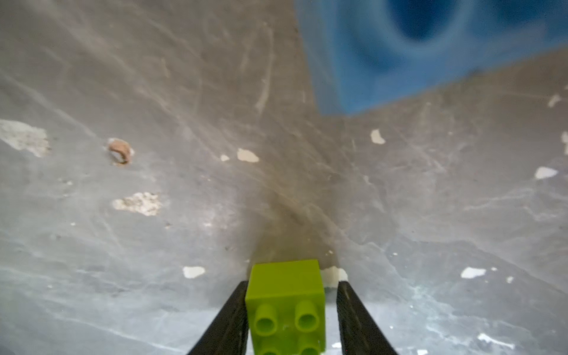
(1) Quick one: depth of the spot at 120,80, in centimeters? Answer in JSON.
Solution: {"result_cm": 7.4}
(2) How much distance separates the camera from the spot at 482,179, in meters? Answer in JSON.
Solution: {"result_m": 0.090}
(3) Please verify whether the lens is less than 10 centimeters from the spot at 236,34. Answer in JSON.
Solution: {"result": true}
